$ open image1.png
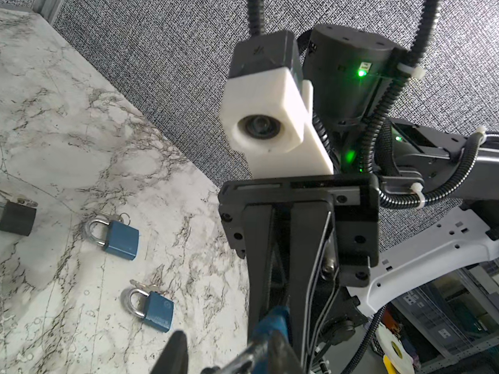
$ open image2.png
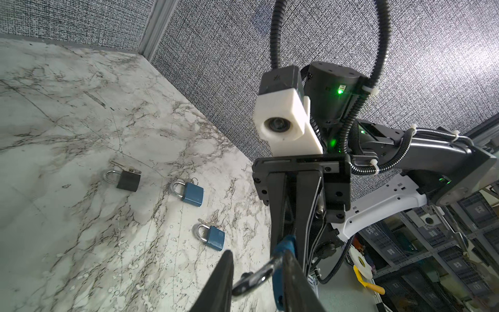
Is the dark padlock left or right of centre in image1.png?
Left

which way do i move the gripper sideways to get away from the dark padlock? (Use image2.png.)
Right

